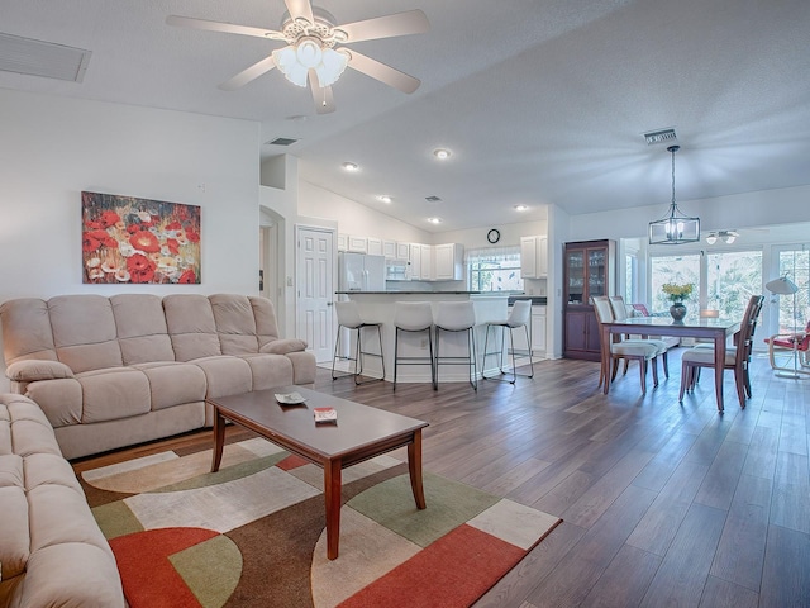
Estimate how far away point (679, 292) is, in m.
4.762
